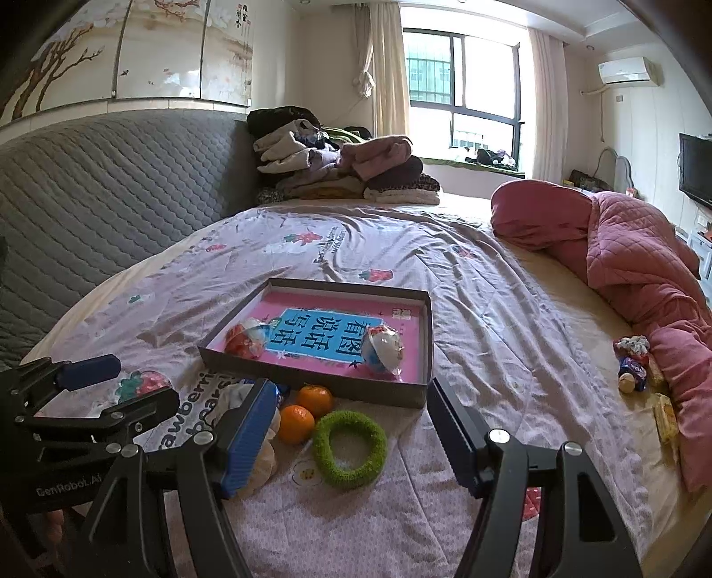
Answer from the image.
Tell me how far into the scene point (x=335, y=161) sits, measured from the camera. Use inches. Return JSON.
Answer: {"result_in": 54.7}
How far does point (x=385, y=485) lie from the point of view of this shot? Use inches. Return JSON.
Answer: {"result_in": 8.3}
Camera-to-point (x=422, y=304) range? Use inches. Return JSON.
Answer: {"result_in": 18.3}
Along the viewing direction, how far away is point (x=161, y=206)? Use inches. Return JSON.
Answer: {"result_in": 30.5}
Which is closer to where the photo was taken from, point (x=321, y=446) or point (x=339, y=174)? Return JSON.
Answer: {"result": "point (x=321, y=446)"}
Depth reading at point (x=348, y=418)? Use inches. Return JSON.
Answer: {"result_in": 10.0}
